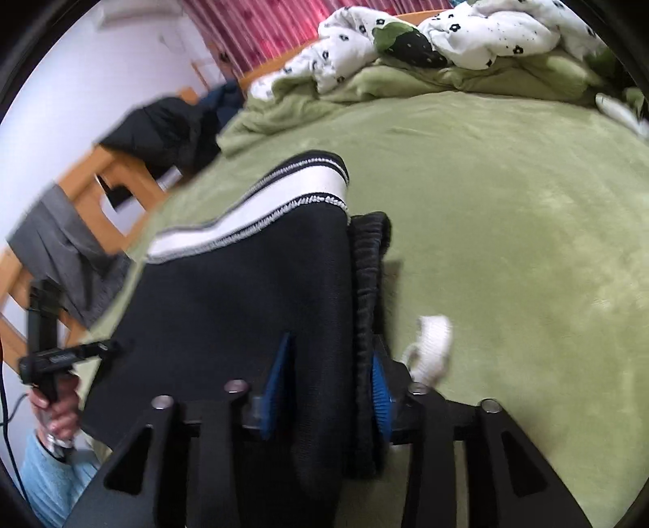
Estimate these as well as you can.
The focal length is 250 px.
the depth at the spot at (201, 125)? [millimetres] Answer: 730mm
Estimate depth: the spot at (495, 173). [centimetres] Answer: 19.9cm
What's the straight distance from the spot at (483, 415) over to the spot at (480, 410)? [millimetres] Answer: 3mm
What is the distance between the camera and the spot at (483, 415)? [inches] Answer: 2.4in
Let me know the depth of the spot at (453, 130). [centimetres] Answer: 28.1cm
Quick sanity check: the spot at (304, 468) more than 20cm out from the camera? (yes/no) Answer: No
